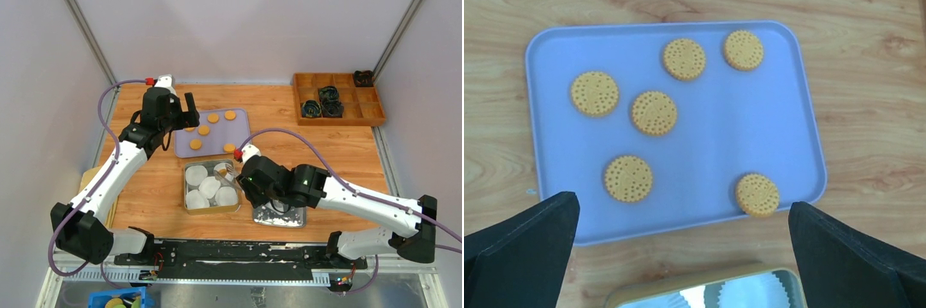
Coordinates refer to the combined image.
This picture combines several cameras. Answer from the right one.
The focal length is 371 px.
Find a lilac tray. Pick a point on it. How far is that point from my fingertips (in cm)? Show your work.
Where the fingertips would meet: at (681, 204), depth ≈ 14.9 cm
Lilac tray: at (725, 120), depth ≈ 41.2 cm
Forward = object depth − fingertip depth = 41.2 − 14.9 = 26.3 cm
Right of the fingertips ≈ 4.7 cm
Down from the fingertips ≈ -6.0 cm
Total distance = √(forward² + right² + down²) = √(26.3² + 4.7² + (-6.0)²) = 27.4 cm
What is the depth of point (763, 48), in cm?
43.2
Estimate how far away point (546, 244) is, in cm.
11.7
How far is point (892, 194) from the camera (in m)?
0.454
